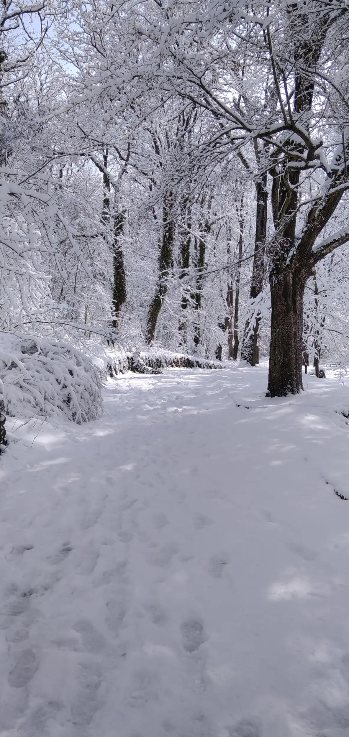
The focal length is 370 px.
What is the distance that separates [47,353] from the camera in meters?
5.39

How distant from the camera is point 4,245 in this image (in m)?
2.98

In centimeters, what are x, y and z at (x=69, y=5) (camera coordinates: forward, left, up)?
(634, 182, 628)

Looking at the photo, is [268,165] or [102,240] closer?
[268,165]

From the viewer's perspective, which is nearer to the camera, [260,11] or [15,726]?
[15,726]

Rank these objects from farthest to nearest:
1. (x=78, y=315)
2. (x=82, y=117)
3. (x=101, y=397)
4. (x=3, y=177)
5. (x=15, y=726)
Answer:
(x=78, y=315) → (x=101, y=397) → (x=82, y=117) → (x=3, y=177) → (x=15, y=726)

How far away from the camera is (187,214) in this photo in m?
14.4

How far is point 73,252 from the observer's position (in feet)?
10.1

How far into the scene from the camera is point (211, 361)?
18.6 m

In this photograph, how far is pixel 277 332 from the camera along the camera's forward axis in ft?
19.2

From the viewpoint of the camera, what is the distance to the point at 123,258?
12312mm

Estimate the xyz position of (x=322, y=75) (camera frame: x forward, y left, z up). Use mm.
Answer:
(3740, -1508, 2997)

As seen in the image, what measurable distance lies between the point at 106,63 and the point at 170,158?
1.42m

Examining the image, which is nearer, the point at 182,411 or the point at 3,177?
the point at 3,177

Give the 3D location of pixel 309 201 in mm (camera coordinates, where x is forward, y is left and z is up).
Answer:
(4773, -1760, 2176)

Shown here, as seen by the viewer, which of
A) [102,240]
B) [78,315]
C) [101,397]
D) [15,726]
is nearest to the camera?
[15,726]

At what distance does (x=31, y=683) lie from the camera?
161 centimetres

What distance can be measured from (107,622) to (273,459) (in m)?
2.17

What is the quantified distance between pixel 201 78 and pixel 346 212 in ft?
24.5

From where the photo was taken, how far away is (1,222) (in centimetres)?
288

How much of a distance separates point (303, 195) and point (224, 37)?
5187mm

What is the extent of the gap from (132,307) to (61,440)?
13.4 m

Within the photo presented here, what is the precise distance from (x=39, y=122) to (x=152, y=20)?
1.43m
